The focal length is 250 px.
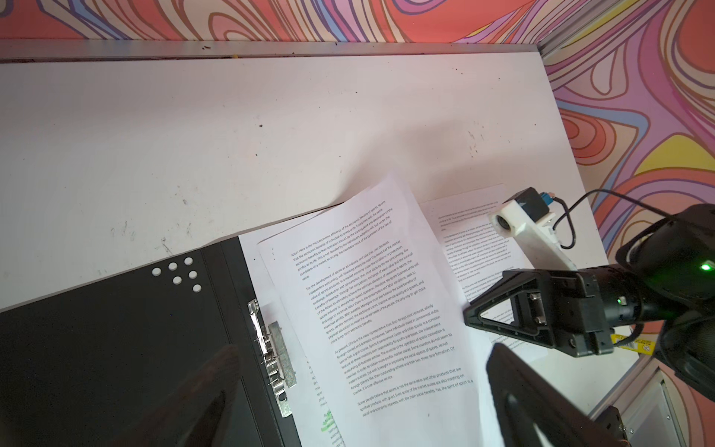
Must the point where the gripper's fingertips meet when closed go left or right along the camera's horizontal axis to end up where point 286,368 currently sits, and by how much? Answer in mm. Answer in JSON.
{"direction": "left", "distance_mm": 79}

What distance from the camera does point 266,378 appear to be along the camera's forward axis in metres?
0.290

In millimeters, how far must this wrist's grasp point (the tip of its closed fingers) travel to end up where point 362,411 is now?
261

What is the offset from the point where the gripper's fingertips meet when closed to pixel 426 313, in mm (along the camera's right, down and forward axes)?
(76, 47, 186)

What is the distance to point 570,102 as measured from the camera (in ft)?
2.050

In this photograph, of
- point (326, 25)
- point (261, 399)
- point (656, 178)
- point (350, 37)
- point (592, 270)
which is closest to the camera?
point (592, 270)

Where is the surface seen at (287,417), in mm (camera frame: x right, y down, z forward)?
(-83, 214, 291)

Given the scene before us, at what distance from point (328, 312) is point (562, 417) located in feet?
0.931

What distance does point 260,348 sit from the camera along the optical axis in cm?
28.9

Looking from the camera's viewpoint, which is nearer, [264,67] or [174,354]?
[174,354]

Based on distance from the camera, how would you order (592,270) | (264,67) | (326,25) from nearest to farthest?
1. (592,270)
2. (264,67)
3. (326,25)

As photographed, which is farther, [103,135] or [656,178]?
[656,178]

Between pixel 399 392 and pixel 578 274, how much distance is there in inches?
8.31

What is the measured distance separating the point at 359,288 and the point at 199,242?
196mm

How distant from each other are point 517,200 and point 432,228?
0.510 feet

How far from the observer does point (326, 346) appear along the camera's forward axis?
317 mm

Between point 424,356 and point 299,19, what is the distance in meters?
0.446

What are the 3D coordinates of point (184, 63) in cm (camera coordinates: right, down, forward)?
(-21.5, -18.0, 30.7)

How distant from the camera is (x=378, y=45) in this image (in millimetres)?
441

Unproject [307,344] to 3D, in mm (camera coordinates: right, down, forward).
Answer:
(-65, 144, 309)

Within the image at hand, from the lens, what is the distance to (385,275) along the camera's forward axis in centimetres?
31.5

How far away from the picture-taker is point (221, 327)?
0.280m

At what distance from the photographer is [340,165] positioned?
1.197 ft

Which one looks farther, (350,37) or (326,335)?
(350,37)

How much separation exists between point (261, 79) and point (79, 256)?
27.3 centimetres

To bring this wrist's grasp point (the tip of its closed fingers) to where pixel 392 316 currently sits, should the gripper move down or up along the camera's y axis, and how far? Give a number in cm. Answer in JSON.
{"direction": "down", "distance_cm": 5.7}

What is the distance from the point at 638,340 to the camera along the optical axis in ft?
1.636
